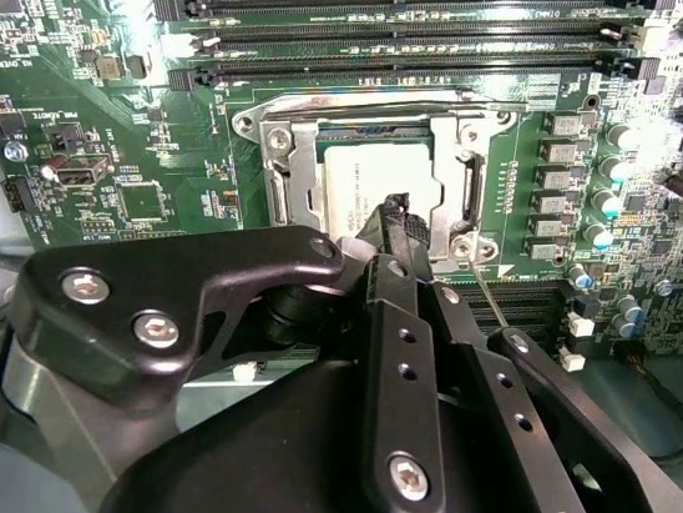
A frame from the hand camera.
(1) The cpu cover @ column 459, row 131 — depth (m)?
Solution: around 0.177 m
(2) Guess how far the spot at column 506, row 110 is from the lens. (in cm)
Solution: around 17.7 cm
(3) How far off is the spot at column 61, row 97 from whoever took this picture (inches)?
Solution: around 7.0 in
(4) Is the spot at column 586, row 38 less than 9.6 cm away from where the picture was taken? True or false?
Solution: false
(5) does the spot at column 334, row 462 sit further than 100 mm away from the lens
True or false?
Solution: false
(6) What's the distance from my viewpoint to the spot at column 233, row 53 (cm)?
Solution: around 16.8 cm
